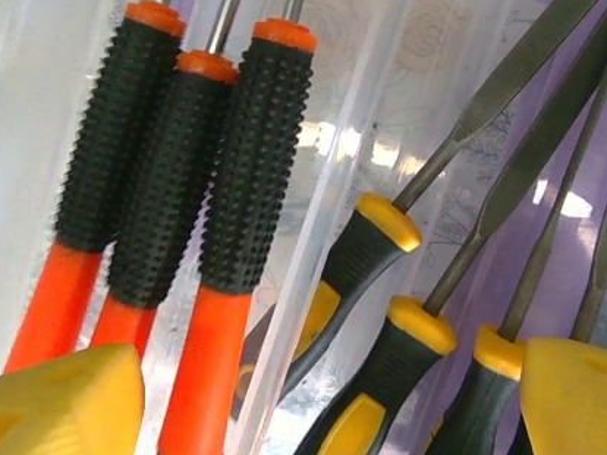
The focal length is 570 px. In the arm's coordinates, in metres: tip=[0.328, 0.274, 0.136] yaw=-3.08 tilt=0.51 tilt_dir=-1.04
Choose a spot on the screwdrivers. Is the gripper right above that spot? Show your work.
Screwdrivers: at (204, 182)
Going straight down, the gripper lands at: (370, 310)
Error right in the picture ≈ -0.022 m
Error up in the picture ≈ 0.031 m
Picture right, in the arm's axes = (cos(yaw), sin(yaw)) = (cos(-3.08), sin(-3.08)) = (-0.998, -0.062)
Picture up, in the arm's axes = (-sin(yaw), cos(yaw)) = (0.062, -0.998)
Move = error right * picture right + error up * picture up = -0.022 * (-0.998, -0.062) + 0.031 * (0.062, -0.998) = (0.024, -0.030) m
New position = tip + move = (0.328, 0.274) + (0.024, -0.030) = (0.352, 0.244) m
Length of the move = sqrt(0.024^2 + (-0.030)^2) = 0.038 m
Lined up (within 0.02 m)? 0.038 >= 0.02, so no
